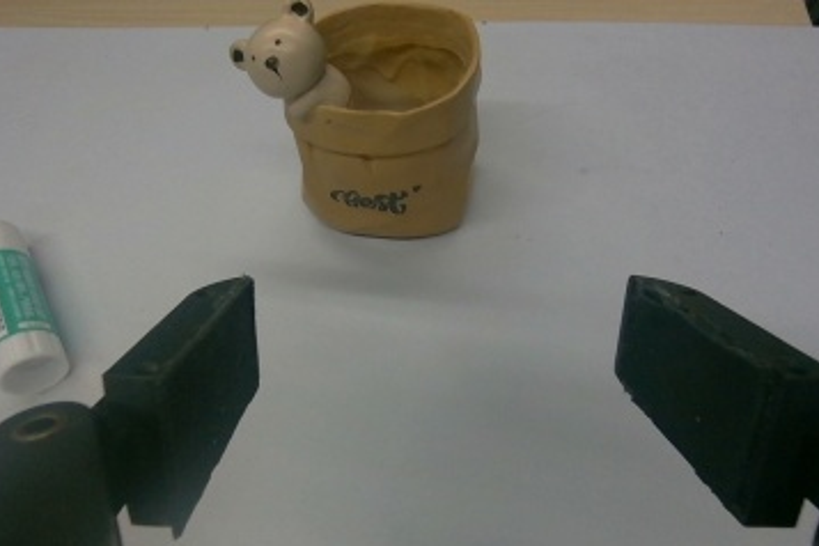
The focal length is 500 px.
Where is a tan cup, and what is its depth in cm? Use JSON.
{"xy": [386, 150], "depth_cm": 17.9}
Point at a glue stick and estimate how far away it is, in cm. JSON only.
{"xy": [28, 361], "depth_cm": 20.2}
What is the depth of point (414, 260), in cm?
22.6
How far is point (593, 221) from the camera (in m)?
0.22
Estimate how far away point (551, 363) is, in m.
0.19
